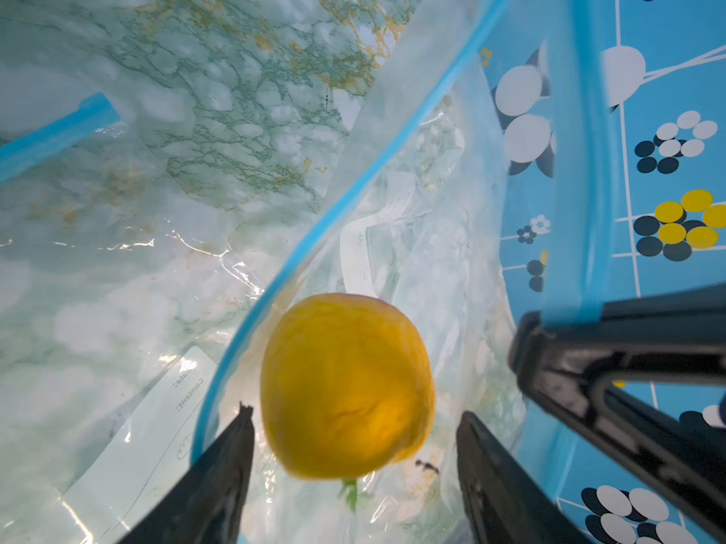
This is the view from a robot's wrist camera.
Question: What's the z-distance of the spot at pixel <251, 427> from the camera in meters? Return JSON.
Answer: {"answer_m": 0.094}

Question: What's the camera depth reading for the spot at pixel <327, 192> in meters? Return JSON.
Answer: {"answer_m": 0.299}

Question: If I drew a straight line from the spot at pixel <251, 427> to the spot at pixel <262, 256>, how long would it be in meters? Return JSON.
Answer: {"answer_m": 0.171}

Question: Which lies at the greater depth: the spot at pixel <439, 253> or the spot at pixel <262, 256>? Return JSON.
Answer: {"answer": "spot at pixel <439, 253>"}

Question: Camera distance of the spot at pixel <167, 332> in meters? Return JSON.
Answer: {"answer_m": 0.198}

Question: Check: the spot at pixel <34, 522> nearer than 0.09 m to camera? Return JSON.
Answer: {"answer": false}

